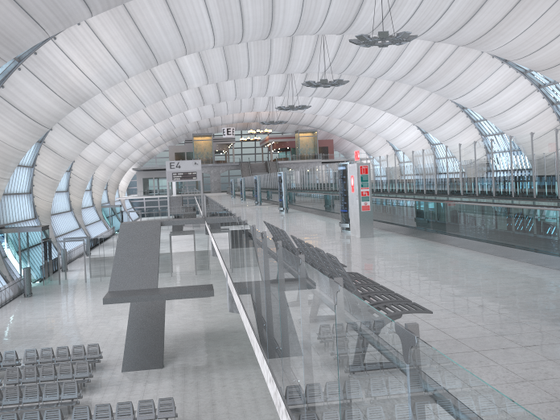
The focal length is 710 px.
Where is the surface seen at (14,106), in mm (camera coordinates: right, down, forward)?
(-15761, -6158, 42942)

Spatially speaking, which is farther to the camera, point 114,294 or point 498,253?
point 114,294

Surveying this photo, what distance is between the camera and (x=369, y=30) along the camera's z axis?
50025 mm

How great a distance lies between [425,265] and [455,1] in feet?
124

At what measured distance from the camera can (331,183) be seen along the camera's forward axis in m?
34.6

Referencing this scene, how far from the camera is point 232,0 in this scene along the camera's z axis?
42787 millimetres

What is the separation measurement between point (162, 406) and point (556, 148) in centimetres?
1224

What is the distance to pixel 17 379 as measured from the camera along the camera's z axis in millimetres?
23458

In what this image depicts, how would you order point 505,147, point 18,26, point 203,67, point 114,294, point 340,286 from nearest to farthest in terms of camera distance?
point 340,286 < point 505,147 < point 114,294 < point 18,26 < point 203,67

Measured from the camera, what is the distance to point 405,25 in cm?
4857

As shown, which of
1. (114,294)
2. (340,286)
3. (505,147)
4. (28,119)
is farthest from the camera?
(28,119)

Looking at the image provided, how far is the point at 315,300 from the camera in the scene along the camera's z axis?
11.0 ft

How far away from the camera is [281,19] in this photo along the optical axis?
4605 centimetres

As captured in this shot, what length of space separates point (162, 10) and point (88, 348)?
22881 mm

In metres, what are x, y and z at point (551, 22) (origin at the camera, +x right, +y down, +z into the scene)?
(18.08, -12.50, 46.16)

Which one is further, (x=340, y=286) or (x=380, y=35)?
(x=380, y=35)

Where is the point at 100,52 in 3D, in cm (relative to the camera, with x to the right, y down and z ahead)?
(-1081, -947, 4311)

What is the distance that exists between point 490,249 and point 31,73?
35.6 metres

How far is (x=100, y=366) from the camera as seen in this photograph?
26729 mm

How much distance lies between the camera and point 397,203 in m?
18.4

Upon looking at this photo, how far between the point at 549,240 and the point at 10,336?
93.2 feet

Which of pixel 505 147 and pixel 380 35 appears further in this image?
pixel 380 35

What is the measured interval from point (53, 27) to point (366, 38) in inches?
687
